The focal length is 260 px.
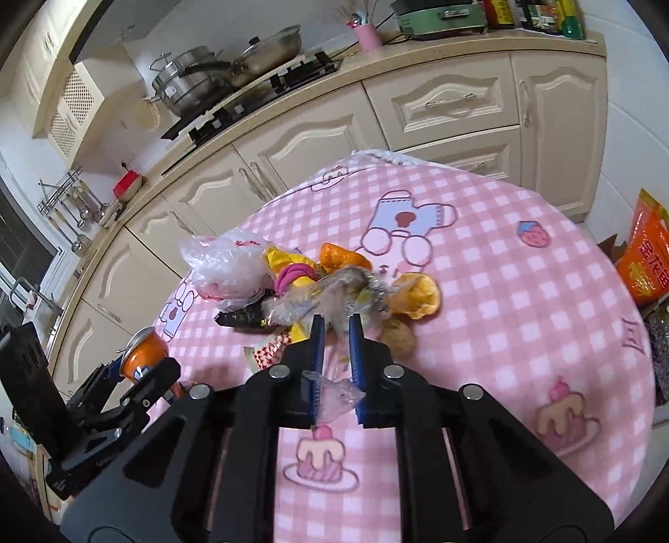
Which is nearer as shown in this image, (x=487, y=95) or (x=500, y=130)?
(x=487, y=95)

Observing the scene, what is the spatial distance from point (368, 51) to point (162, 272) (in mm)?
1404

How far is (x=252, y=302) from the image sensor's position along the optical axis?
21.9 centimetres

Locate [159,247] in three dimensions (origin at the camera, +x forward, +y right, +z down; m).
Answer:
(1.068, -0.879, -0.052)

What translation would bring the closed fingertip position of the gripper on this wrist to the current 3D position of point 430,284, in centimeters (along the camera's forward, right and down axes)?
(4.3, 6.5, -1.8)

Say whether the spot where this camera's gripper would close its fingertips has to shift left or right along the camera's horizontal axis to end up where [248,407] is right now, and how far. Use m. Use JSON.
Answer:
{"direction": "left", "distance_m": 0.026}

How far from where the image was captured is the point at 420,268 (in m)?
0.196

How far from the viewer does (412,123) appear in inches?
23.23

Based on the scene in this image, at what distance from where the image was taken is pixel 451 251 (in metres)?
0.192

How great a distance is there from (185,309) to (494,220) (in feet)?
1.231

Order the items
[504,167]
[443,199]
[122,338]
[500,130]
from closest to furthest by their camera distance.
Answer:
[443,199] < [500,130] < [504,167] < [122,338]

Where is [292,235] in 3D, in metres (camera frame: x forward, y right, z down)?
(0.297, -0.051, -0.025)

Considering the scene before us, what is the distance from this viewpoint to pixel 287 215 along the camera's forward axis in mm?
329

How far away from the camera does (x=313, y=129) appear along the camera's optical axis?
0.628m

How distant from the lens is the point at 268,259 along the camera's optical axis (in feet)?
0.706

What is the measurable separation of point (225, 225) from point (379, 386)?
968mm

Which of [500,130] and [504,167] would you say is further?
[504,167]

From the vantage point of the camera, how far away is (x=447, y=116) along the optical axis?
0.557m

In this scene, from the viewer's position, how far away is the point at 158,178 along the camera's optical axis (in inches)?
34.53

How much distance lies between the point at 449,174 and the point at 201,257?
0.256 metres

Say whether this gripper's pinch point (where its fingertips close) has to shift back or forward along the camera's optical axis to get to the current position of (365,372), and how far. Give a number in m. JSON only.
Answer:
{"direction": "back", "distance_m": 0.046}

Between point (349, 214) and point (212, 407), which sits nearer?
point (212, 407)

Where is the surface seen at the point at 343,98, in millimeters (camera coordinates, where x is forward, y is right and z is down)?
(555, 19, -395)

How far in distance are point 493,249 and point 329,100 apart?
0.564 meters

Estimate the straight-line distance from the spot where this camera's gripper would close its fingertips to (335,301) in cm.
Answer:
3.6

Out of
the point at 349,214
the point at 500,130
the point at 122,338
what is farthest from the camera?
the point at 122,338

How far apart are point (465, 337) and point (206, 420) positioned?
15.0 centimetres
